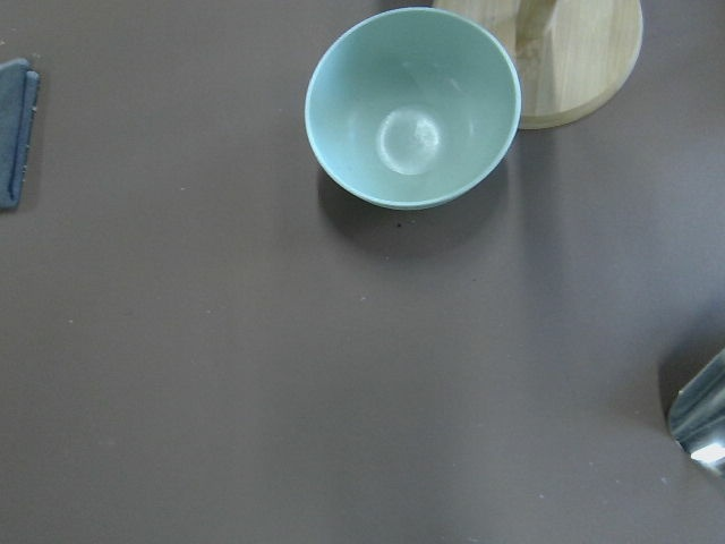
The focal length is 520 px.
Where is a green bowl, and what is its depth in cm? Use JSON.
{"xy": [414, 101], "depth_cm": 37.6}
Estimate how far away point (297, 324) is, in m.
0.371
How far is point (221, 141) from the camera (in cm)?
40.4
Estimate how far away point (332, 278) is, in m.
0.373
